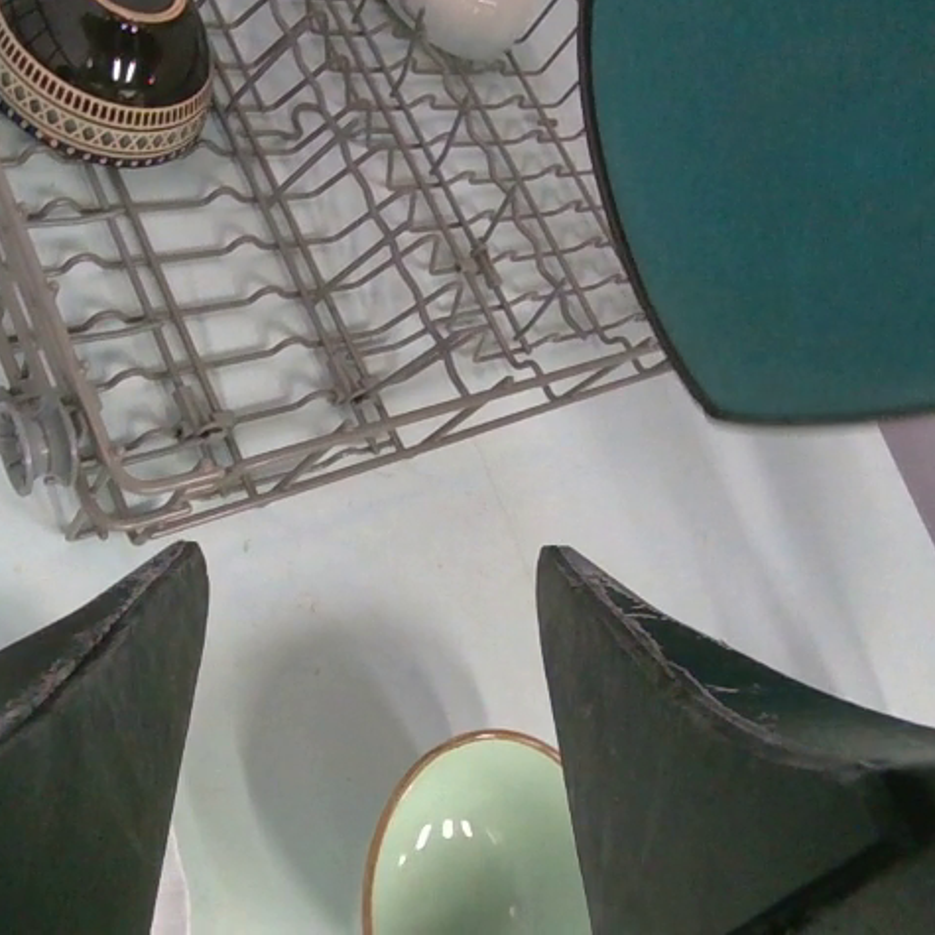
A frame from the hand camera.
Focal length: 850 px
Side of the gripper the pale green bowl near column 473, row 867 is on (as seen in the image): right
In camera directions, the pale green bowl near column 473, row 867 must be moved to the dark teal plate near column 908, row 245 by 5 inches right, 9 inches up and 3 inches back.
